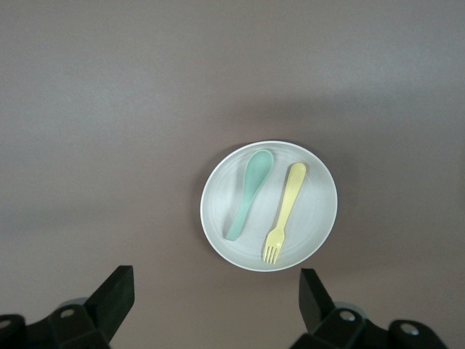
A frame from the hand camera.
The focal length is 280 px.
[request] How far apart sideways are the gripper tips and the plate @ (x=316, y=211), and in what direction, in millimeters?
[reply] right by 135 mm
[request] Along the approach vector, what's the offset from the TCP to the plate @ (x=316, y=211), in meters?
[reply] 0.27 m
